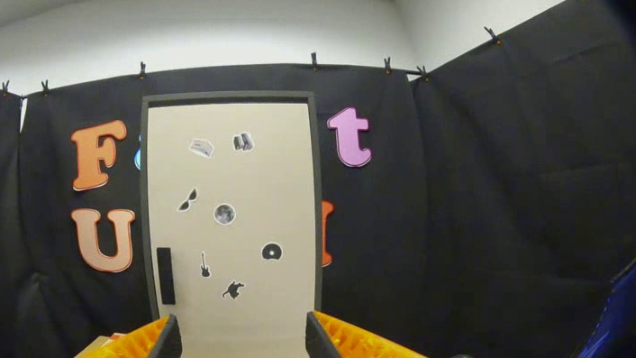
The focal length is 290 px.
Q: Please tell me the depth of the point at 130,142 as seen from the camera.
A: 96.2 cm
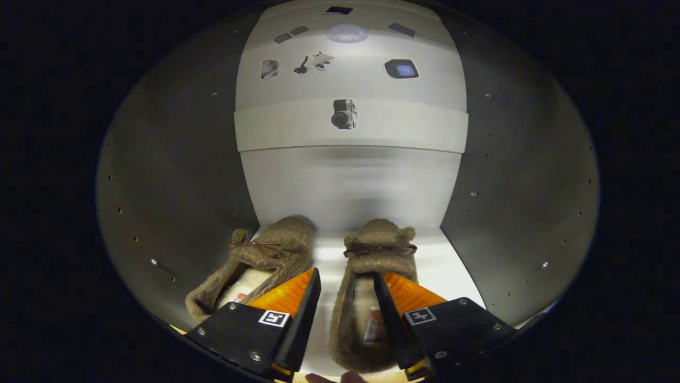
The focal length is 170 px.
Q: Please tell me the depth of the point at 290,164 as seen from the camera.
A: 23.2 cm
